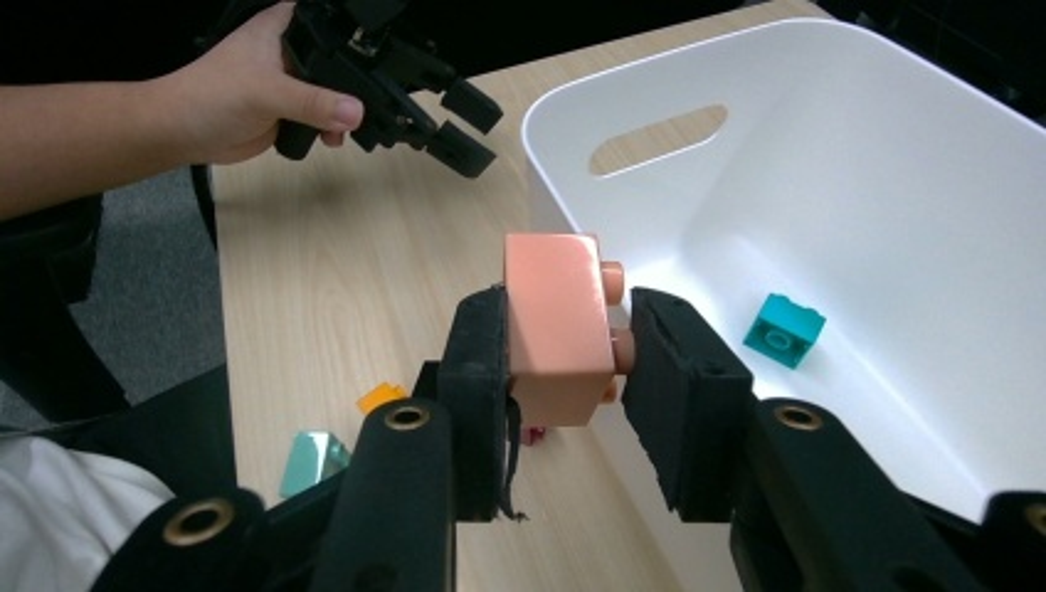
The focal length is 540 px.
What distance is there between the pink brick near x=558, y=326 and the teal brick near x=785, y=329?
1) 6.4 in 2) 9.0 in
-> 2) 9.0 in
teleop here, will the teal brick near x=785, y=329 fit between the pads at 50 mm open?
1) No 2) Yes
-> 2) Yes
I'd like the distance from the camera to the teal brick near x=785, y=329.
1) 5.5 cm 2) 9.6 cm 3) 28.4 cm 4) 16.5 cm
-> 3) 28.4 cm
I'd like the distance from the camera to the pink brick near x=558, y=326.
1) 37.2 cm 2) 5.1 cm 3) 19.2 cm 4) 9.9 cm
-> 4) 9.9 cm
